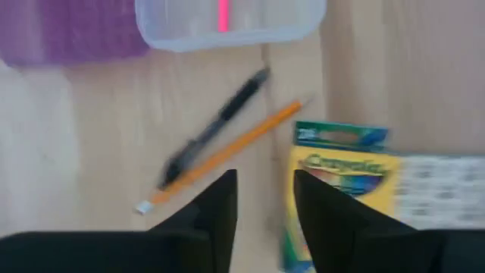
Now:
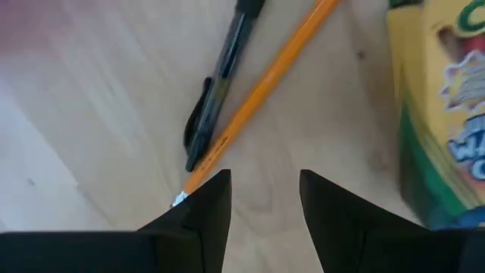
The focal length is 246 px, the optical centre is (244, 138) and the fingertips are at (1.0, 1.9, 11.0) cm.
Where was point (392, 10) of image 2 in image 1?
[289, 143]
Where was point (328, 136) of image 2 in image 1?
[246, 199]
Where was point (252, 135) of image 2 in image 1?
[205, 182]
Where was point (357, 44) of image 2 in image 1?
[272, 154]
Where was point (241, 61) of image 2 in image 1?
[213, 139]
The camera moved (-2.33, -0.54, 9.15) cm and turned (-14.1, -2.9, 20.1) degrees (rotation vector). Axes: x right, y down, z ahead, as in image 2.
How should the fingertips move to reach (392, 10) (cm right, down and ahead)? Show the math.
In image 1: (289, 143)
Lens distortion: small
With the camera's turn undone = (289, 143) rotated by (14.1, 2.9, -20.1) degrees = (292, 63)
Disparity in x = 292 - 392 = -100 px
Pixels from centre = 292 - 244 = 48 px
Depth = (focal length · move right - pixels from centre · move ahead) / disparity = (246 · (-2.33) - 48 · 9.15) / (-100) = (-573.18 - 439.2) / (-100) = -1012.38 / (-100) = 10.1 cm
Right of the camera = (x - centre x) · depth / focal length = (392 - 244) · 10.1 / 246 = 6.1 cm
Down from the camera = (y - centre y) · depth / focal length = (10 - 138) · 10.1 / 246 = -5.3 cm
Offset = (right, down, depth) - fingertips = (6.1, -5.3, 10.1) - (1.0, 1.9, 11.0) = (5.1, -7.2, -0.9) cm
Would closing now pinch that exact spot? no
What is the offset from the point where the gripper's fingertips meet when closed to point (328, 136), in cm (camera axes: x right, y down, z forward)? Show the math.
In image 1: (246, 199)
Lens distortion: small
With the camera's turn undone = (246, 199) rotated by (14.1, 2.9, -20.1) degrees = (268, 132)
Disparity in x = 268 - 328 = -60 px
Pixels from centre = 268 - 244 = 24 px
Depth = (focal length · move right - pixels from centre · move ahead) / disparity = (246 · (-2.33) - 24 · 9.15) / (-60) = (-573.18 - 219.6) / (-60) = -792.78 / (-60) = 13.2 cm
Right of the camera = (x - centre x) · depth / focal length = (328 - 244) · 13.2 / 246 = 4.5 cm
Down from the camera = (y - centre y) · depth / focal length = (136 - 138) · 13.2 / 246 = -0.1 cm
Offset = (right, down, depth) - fingertips = (4.5, -0.1, 13.2) - (1.0, 1.9, 11.0) = (3.5, -2.0, 2.2) cm
Would closing now pinch that exact spot? no
